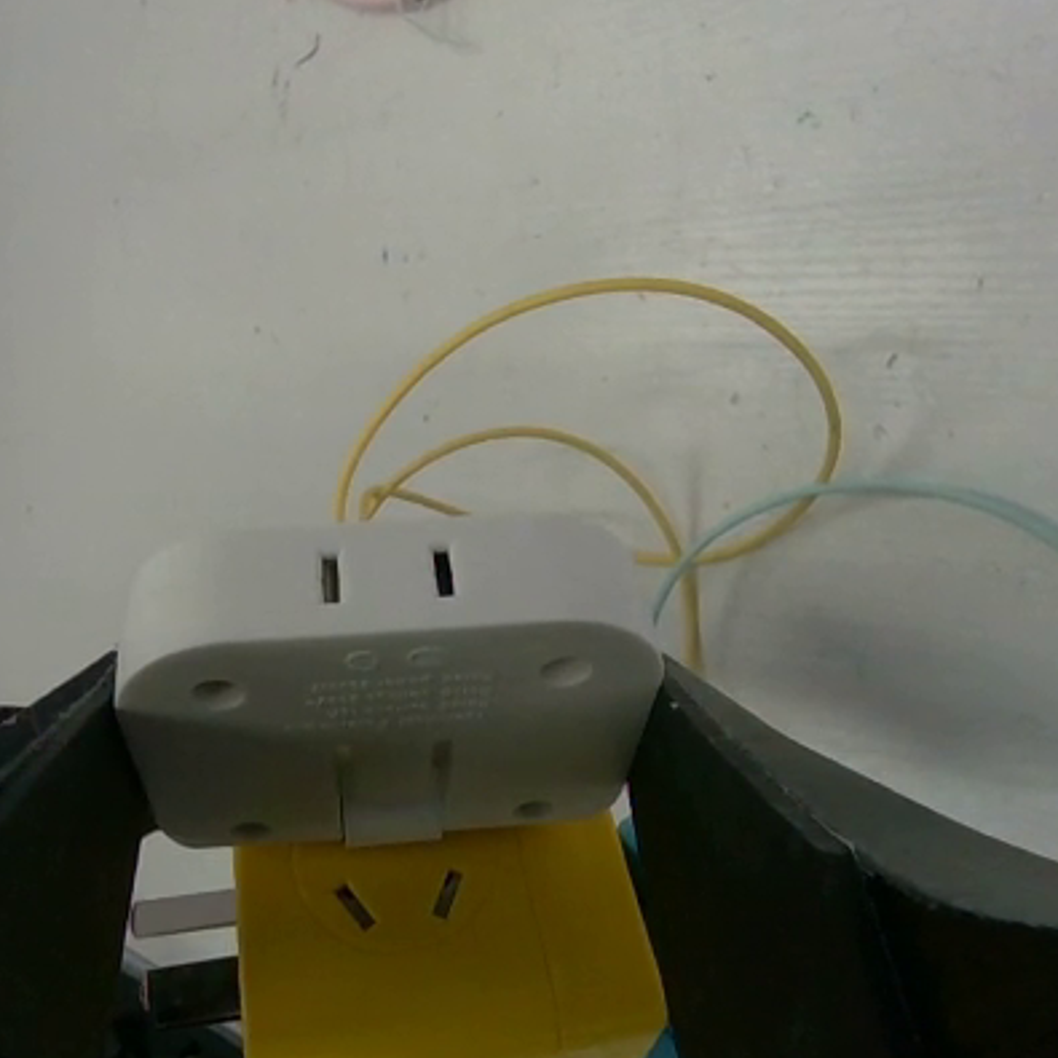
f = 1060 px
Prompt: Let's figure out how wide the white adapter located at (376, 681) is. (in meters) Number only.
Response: 0.062

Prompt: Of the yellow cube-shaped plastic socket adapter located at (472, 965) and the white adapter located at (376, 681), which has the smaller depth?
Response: white adapter

